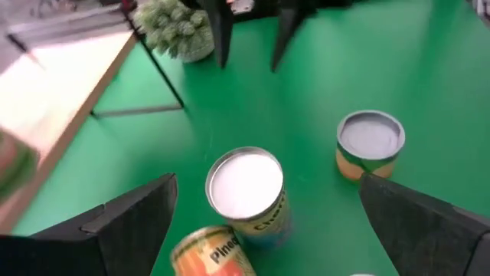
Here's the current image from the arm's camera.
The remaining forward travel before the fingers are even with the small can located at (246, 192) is 7.8 cm.
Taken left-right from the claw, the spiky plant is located 13.8 cm left.
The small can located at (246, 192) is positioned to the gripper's left.
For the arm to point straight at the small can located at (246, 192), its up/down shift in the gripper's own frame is 5.3 cm down.
